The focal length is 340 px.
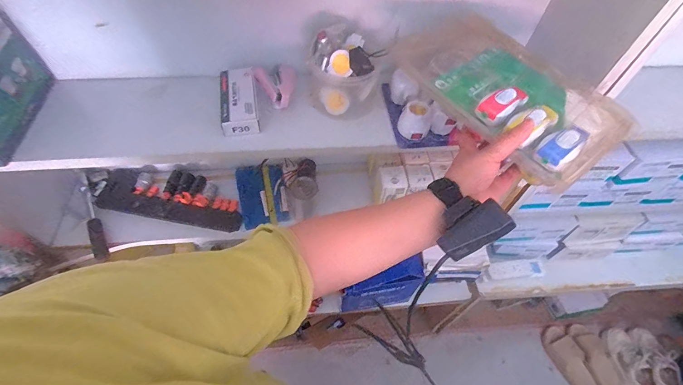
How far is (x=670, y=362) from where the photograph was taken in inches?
48.86

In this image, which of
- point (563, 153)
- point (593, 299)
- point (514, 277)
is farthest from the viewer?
point (593, 299)

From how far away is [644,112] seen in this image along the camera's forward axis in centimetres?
66.3

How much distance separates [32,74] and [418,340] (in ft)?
4.44

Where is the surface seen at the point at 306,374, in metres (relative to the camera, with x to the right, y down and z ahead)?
(-0.144, 0.744, 1.376)

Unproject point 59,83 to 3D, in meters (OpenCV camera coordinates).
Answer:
(-0.517, -0.199, 0.616)

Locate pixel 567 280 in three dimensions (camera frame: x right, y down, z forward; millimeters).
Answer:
(719, 279, 1070)

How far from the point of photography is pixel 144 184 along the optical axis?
81.0 centimetres

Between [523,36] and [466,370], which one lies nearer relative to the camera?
[523,36]

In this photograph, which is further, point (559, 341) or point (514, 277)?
point (559, 341)

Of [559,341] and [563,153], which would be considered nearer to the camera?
[563,153]

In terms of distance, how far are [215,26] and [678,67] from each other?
3.306ft

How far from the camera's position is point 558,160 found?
359mm

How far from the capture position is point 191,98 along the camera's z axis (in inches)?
24.54

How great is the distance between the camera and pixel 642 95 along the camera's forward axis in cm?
69.2

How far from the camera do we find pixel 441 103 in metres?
0.47

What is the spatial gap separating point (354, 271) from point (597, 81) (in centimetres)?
44.7

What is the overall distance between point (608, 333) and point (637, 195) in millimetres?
900

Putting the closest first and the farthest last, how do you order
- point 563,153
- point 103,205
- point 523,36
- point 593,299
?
point 563,153 < point 523,36 < point 103,205 < point 593,299

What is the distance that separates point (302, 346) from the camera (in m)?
1.32

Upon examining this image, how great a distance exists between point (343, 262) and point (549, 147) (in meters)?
0.26

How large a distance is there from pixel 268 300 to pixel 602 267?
117.7 centimetres

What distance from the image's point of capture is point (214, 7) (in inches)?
18.57
